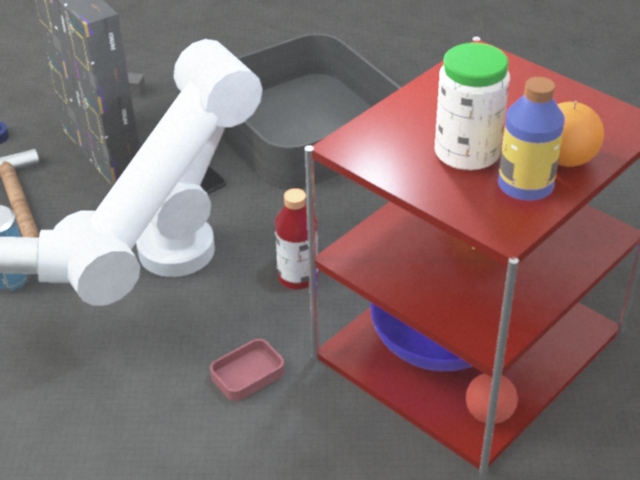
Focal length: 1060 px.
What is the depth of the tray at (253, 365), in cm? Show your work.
True span ≈ 9.8 cm
Edge pixels: (217, 386), (276, 352)
Span in the image = sqrt((276 - 217)^2 + (386 - 352)^2) = 68 px
Depth = focal length * true span / span in the image = 1060 * 9.8 / 68 = 152.8 cm
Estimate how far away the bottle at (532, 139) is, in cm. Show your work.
True span ≈ 13.7 cm
Edge pixels: (525, 199), (540, 77)
Span in the image = sqrt((540 - 525)^2 + (199 - 77)^2) = 123 px
Depth = focal length * true span / span in the image = 1060 * 13.7 / 123 = 118.1 cm
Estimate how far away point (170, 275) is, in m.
1.604
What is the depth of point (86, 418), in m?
1.410
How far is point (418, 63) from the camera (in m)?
2.047
